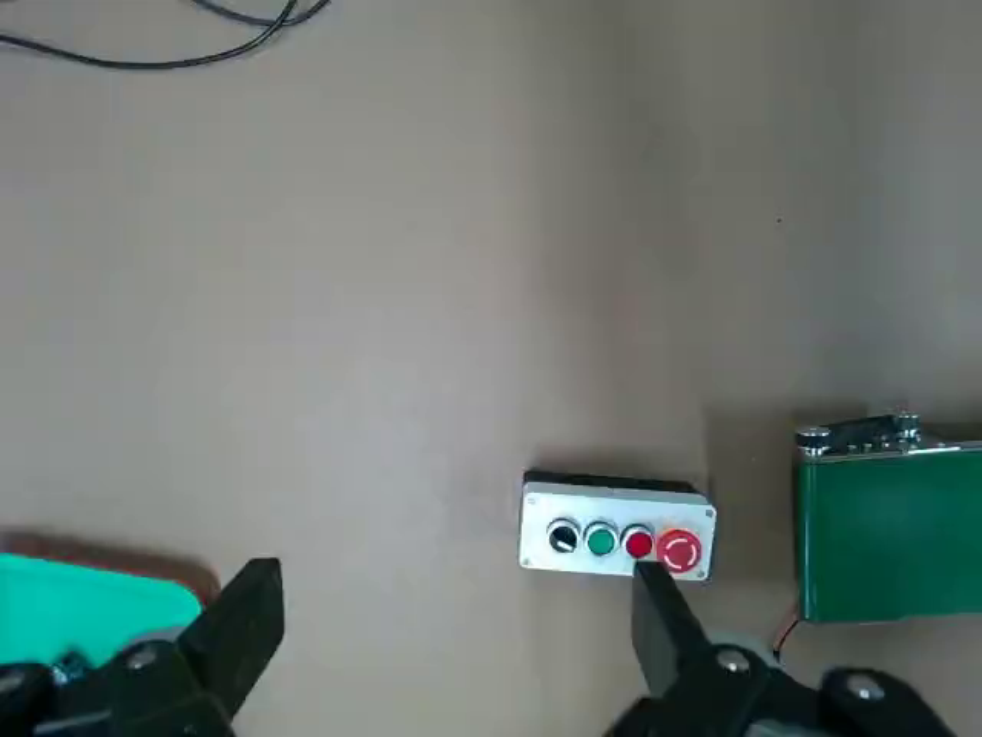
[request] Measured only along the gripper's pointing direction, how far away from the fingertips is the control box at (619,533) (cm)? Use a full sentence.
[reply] Ignoring sideways offset, the control box at (619,533) is ahead of the fingertips along the gripper's axis by 35.6 centimetres.
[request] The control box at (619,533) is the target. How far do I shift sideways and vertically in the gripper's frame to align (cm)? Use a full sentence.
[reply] Aligning the claw with the control box at (619,533) in the gripper frame takes 11.3 centimetres right and 13.3 centimetres down.
